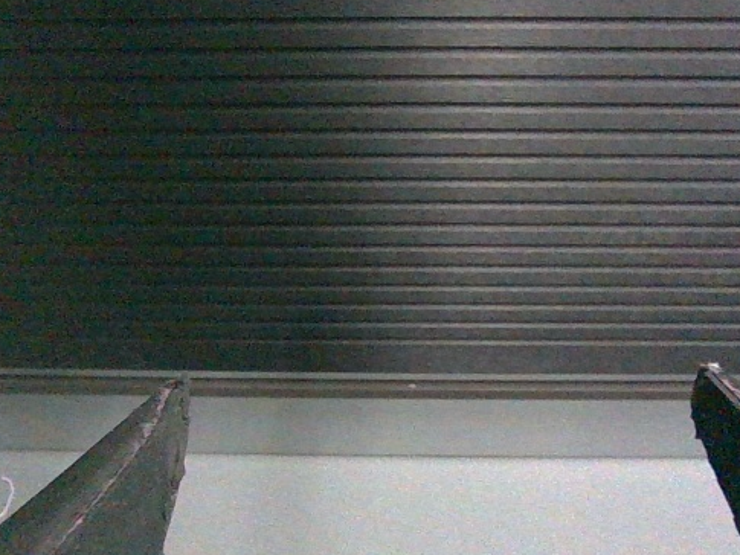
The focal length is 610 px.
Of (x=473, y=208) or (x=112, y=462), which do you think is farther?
(x=473, y=208)

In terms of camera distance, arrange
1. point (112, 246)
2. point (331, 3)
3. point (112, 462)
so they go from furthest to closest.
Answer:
point (112, 246)
point (331, 3)
point (112, 462)

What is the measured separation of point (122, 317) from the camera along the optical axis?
611mm

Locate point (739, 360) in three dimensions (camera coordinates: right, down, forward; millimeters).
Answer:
(362, 81, 605)

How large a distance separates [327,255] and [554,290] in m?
0.217

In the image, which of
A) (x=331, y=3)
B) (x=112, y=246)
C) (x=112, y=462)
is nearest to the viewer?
(x=112, y=462)

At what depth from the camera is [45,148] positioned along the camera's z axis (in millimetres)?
529

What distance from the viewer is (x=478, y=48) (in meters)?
0.477

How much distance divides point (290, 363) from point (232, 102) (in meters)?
0.269

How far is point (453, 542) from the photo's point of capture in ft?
2.231

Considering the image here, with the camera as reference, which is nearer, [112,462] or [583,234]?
[112,462]

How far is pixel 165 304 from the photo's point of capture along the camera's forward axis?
0.603 metres

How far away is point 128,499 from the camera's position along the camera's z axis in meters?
0.080

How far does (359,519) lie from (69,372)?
1.142 feet

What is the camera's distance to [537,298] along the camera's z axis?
59.1 centimetres

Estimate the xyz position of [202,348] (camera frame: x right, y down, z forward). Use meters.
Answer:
(-0.168, 0.071, 0.629)

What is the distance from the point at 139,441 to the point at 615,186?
517 mm

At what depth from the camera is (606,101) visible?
0.491 meters

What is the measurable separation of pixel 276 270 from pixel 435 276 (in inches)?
5.81

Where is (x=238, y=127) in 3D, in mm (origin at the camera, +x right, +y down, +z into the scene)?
(-108, -124, 511)

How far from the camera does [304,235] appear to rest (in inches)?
22.08

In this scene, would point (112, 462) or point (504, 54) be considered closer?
point (112, 462)

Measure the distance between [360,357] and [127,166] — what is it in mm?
284
